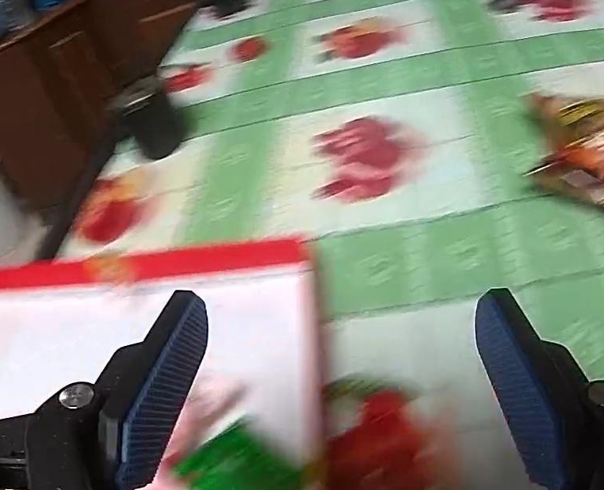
Q: Find a red-rimmed box. Give the pixel, then the depth in meters. If something is missing from the image, reply "absent".
A: (111, 284), 0.289 meters
Q: Find out if pixel (258, 445) is farther than 0.1 meters from the camera
(Y/N)
A: Y
Q: From the camera, how far is pixel (223, 168)? Use meters. Number only.
A: 0.370
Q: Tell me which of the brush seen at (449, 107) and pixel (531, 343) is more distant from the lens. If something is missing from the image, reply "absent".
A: absent
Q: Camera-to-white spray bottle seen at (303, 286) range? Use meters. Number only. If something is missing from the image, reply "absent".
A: absent
